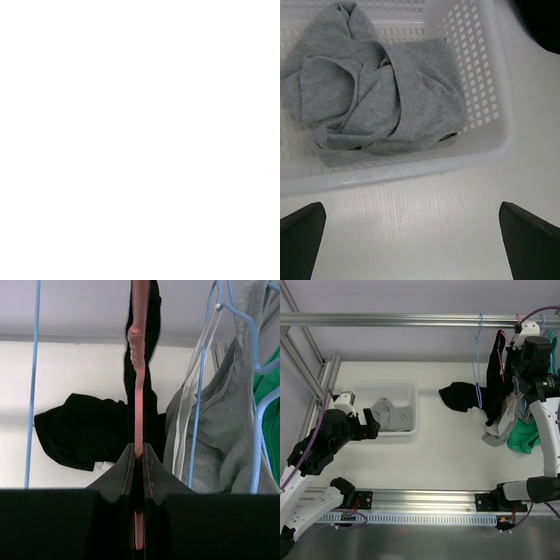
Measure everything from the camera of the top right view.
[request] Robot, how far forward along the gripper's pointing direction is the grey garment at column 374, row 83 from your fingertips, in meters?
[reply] Roughly 0.195 m
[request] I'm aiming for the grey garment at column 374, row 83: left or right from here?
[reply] Left
